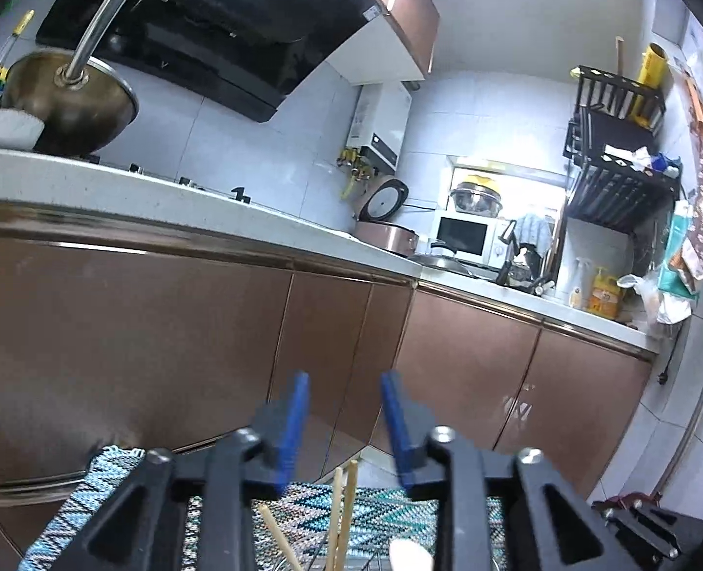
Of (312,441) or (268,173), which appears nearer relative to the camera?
(312,441)

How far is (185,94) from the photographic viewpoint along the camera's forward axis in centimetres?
68.6

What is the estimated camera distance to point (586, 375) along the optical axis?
0.685 meters

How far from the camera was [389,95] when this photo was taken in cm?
133.0

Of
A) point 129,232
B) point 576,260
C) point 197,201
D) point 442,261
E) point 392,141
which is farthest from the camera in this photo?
point 392,141

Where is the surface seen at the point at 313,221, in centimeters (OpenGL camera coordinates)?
(-17.2, 29.5, -134.8)

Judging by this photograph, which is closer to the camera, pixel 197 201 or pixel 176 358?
pixel 197 201

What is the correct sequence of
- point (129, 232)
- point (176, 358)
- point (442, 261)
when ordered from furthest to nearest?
point (442, 261)
point (176, 358)
point (129, 232)

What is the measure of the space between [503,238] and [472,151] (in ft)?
2.209

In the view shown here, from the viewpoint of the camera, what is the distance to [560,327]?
2.459 ft

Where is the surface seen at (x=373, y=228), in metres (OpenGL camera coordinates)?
(0.107, 0.276, -1.423)

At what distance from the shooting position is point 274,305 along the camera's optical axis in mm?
477

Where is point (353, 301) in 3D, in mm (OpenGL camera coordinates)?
(4, -38, -690)

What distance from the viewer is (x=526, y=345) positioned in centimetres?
80.3

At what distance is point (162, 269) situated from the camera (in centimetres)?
30.0

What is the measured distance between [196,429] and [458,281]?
33.16 inches

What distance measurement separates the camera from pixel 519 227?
1.090 metres

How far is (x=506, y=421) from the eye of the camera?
0.809 meters

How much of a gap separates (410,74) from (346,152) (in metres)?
0.501

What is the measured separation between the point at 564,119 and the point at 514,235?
0.927 m

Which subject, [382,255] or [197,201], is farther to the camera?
[382,255]

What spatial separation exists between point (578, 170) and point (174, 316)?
1.342 meters

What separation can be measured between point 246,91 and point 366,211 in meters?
0.860
